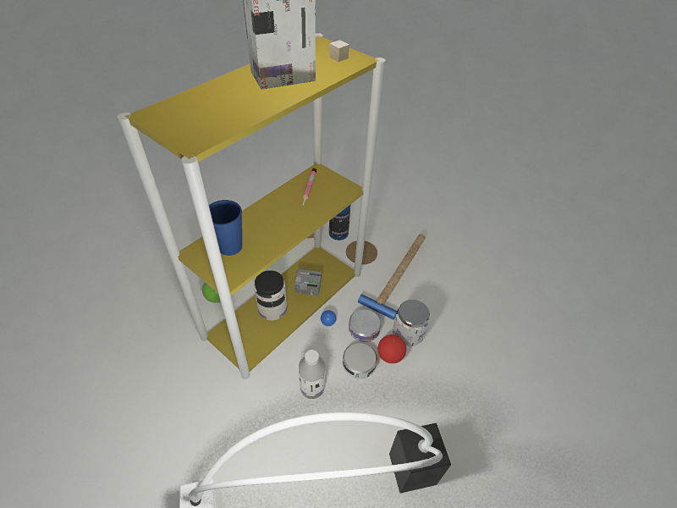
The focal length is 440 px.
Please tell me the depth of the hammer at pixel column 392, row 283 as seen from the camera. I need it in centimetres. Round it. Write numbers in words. One hundred twenty-four centimetres.
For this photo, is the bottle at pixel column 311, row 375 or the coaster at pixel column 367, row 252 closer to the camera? The bottle.
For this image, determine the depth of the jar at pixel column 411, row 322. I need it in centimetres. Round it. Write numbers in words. One hundred six centimetres.
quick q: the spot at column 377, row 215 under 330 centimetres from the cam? Yes.
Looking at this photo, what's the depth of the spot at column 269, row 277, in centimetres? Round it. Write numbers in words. One hundred ten centimetres.
